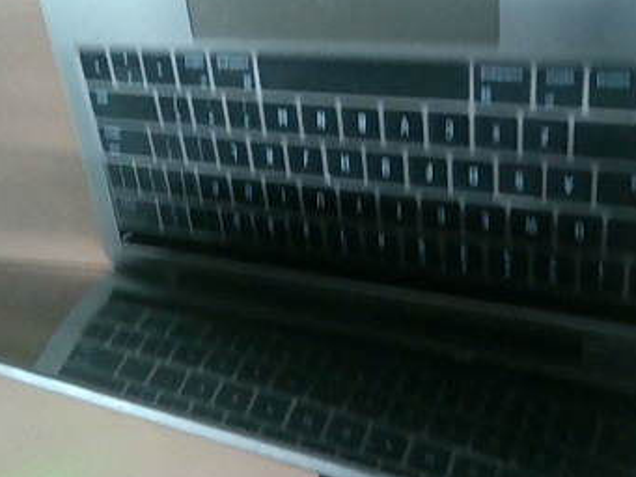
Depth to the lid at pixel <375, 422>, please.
About 0.258 m.
